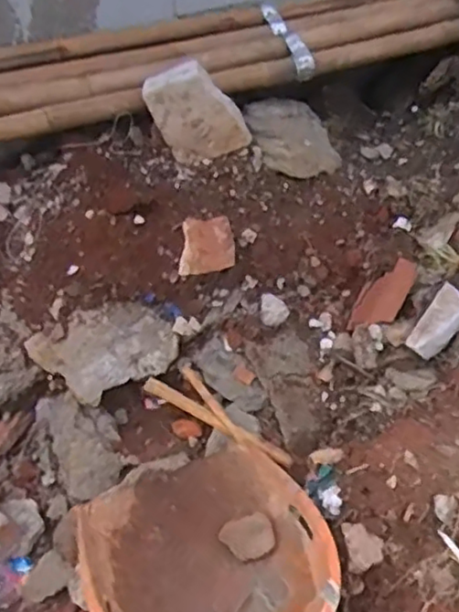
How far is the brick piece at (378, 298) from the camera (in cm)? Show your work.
Edges: (404, 258), (365, 326)
Physical size ≈ 17.6 cm
Size in pixels = √((404 − 365)² + (326 − 258)²) = 78 px
Focal length ≈ 650 px
Depth = focal length × physical size / size in pixels = 650 × 17.6 / 78 = 146.7 cm
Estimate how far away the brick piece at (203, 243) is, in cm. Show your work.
Edges: (207, 219), (207, 273)
Physical size ≈ 12.0 cm
Size in pixels = 273 − 219 = 54 px
Depth = focal length × physical size / size in pixels = 650 × 12.0 / 54 = 144.4 cm
